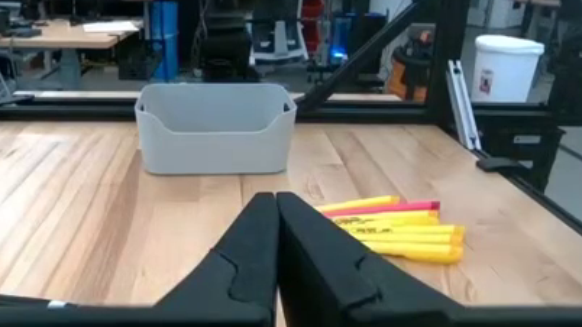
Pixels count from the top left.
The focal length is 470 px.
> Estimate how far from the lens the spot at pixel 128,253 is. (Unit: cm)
Approximately 41.4 centimeters.
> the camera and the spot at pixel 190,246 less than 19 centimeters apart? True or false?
False.
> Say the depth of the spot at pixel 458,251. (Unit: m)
0.449 meters, roughly.
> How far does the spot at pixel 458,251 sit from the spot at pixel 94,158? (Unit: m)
roughly 0.443 meters
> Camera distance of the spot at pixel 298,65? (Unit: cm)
Somewhere near 372.7 centimeters.
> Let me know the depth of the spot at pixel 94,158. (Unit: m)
Looks like 0.596 meters.
